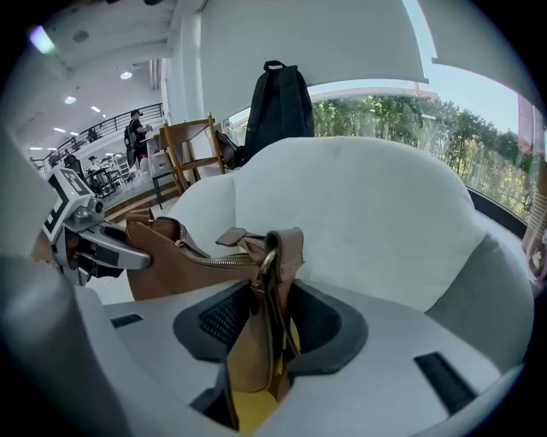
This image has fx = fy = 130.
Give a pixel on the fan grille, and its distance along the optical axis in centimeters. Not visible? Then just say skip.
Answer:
skip
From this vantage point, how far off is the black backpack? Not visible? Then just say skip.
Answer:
approx. 44.1cm
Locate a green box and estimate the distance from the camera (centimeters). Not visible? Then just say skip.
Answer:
skip
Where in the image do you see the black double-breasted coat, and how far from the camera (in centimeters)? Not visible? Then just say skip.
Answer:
skip
